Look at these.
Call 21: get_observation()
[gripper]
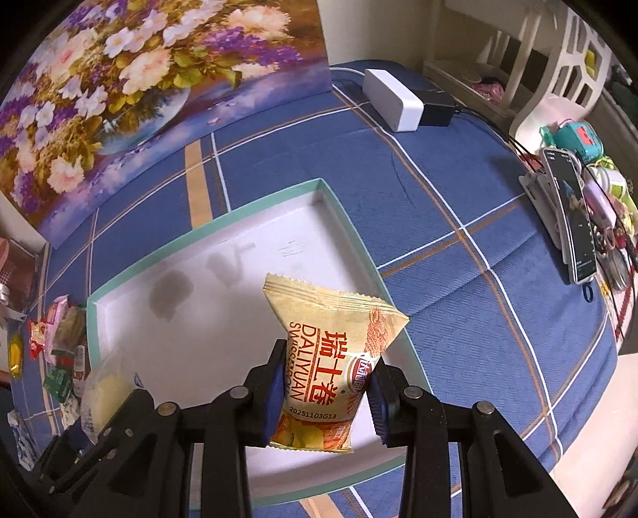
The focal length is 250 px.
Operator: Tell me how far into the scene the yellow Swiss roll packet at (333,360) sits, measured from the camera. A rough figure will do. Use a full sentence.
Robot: From the lens, the yellow Swiss roll packet at (333,360) is about 9 cm away.
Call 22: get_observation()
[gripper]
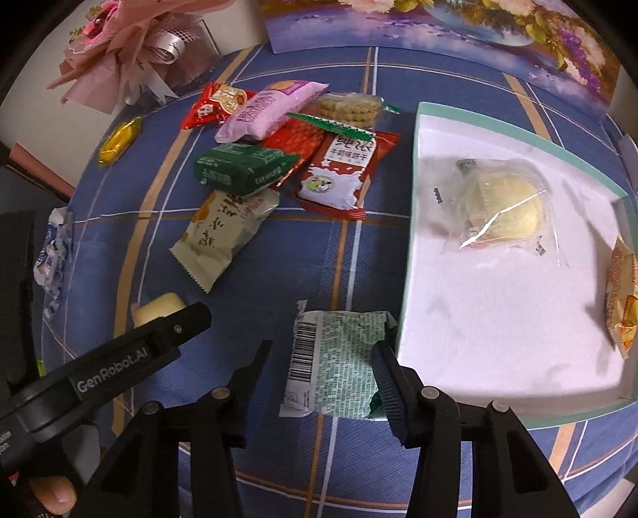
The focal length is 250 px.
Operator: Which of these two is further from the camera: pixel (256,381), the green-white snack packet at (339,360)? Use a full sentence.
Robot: Between pixel (256,381) and the green-white snack packet at (339,360), the more distant from the lens is the green-white snack packet at (339,360).
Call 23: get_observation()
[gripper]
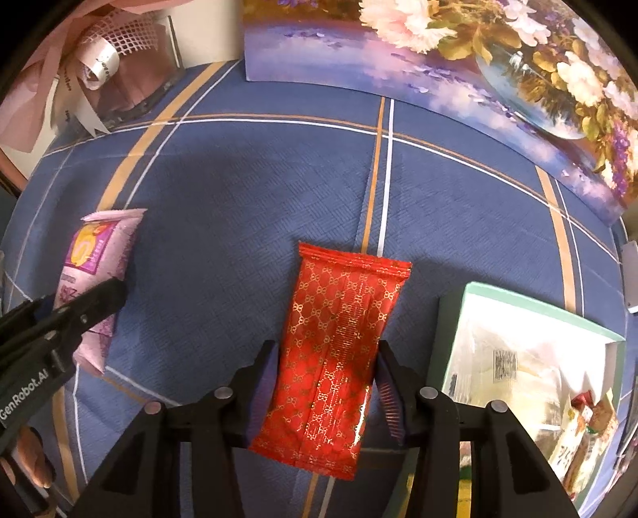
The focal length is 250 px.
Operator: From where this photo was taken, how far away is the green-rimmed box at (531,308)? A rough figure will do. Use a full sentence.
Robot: The green-rimmed box at (531,308) has a depth from the camera of 11 cm.
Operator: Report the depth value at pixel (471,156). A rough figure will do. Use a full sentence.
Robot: Pixel (471,156) appears at a camera distance of 18 cm.
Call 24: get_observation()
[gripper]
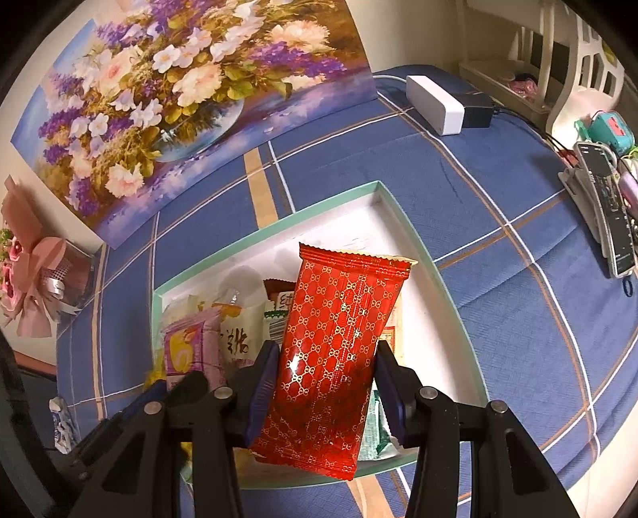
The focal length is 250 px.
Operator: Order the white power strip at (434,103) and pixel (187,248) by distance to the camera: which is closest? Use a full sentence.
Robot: Of the two, the white power strip at (434,103) and pixel (187,248), the one nearest the camera is the white power strip at (434,103).
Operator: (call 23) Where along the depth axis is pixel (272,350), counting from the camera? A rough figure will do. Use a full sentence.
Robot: Pixel (272,350) has a depth from the camera of 10 cm.
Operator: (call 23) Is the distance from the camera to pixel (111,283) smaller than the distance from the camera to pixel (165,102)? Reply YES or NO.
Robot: YES.
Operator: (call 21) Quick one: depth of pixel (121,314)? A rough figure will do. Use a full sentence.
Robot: From the lens, pixel (121,314) is about 20 cm away.
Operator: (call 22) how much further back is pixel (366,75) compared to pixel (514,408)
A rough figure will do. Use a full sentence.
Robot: Compared with pixel (514,408), pixel (366,75) is farther from the lens by 12 cm.
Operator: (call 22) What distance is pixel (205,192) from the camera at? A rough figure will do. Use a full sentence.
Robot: Relative to the camera, pixel (205,192) sits at a depth of 21 cm.
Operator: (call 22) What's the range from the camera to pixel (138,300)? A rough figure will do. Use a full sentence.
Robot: Pixel (138,300) sits 19 cm from the camera.
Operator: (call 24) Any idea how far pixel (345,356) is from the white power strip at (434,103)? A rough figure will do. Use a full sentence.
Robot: Measured in 3D, the distance from pixel (345,356) to the white power strip at (434,103) is 31 cm.
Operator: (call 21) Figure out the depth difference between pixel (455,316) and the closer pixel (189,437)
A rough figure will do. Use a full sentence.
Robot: The front-to-back separation from pixel (189,437) back to pixel (455,316) is 12 cm.
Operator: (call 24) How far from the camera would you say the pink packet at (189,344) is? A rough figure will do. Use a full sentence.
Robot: The distance from the camera to the pink packet at (189,344) comes out to 15 cm.
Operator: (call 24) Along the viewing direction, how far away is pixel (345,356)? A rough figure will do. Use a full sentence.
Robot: The depth at pixel (345,356) is 10 cm.
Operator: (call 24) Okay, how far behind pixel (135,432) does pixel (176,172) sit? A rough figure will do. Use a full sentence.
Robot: With pixel (135,432) set to zero depth, pixel (176,172) sits at 30 cm.
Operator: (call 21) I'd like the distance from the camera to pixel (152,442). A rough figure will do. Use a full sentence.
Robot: Pixel (152,442) has a depth from the camera of 5 cm.
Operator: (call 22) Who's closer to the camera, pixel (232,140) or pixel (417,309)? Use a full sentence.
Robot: Out of pixel (232,140) and pixel (417,309), closest to the camera is pixel (417,309).
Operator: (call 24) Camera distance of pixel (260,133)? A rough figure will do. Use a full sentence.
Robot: The depth at pixel (260,133) is 34 cm.
